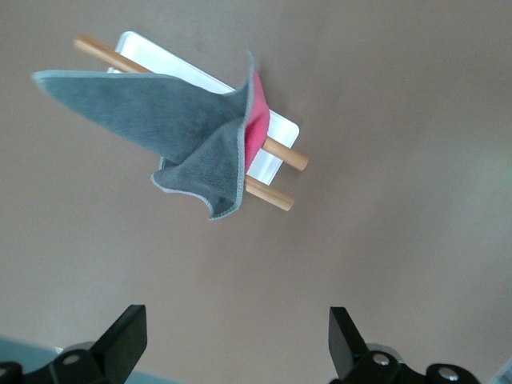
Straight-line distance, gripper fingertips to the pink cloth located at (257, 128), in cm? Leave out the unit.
17.0
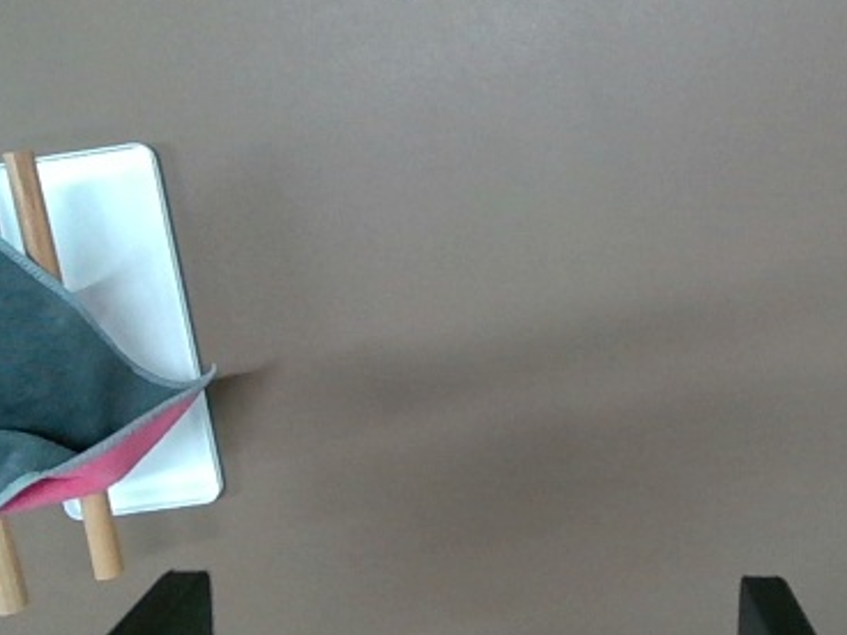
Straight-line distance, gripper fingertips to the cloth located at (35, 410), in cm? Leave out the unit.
39.2
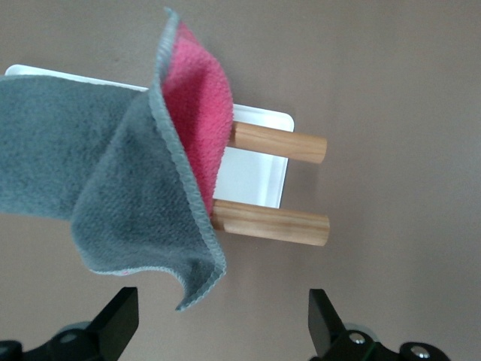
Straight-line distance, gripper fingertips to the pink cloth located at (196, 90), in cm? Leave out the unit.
11.0
